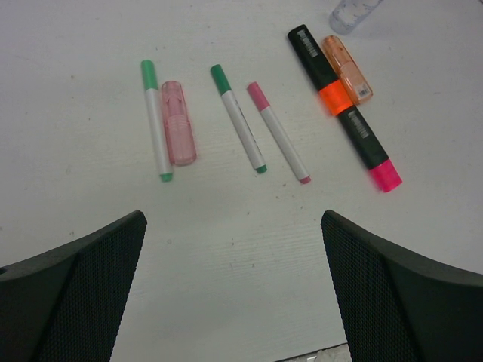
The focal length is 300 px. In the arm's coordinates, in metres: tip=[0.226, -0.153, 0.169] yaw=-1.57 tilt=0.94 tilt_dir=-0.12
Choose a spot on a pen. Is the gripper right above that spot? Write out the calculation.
Pen: pixel (322, 75)
Where the gripper would land: (210, 220)
Error right in the picture ≈ 0.117 m
Error up in the picture ≈ 0.157 m
Picture right, in the arm's axes = (cos(yaw), sin(yaw)) = (cos(-1.57), sin(-1.57)) = (0.001, -1.000)
Picture up, in the arm's axes = (-sin(yaw), cos(yaw)) = (1.000, 0.001)
Move = error right · picture right + error up · picture up = 0.117 · (0.001, -1.000) + 0.157 · (1.000, 0.001) = (0.157, -0.117) m
Goal = tip + move = (0.226, -0.153) + (0.157, -0.117) = (0.383, -0.270) m
Distance to move = √(0.157² + (-0.117)²) = 0.196 m
Lined up (within 0.02 m)? 0.196 ≥ 0.02, so no
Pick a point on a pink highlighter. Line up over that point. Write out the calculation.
Pink highlighter: pixel (179, 139)
Where the gripper would land: (210, 220)
Error right in the picture ≈ -0.033 m
Error up in the picture ≈ 0.079 m
Picture right, in the arm's axes = (cos(yaw), sin(yaw)) = (cos(-1.57), sin(-1.57)) = (0.001, -1.000)
Picture up, in the arm's axes = (-sin(yaw), cos(yaw)) = (1.000, 0.001)
Move = error right · picture right + error up · picture up = -0.033 · (0.001, -1.000) + 0.079 · (1.000, 0.001) = (0.079, 0.033) m
Goal = tip + move = (0.226, -0.153) + (0.079, 0.033) = (0.305, -0.120) m
Distance to move = √(0.079² + 0.033²) = 0.086 m
Lined up to begin with (within 0.02 m)? 0.086 ≥ 0.02, so no
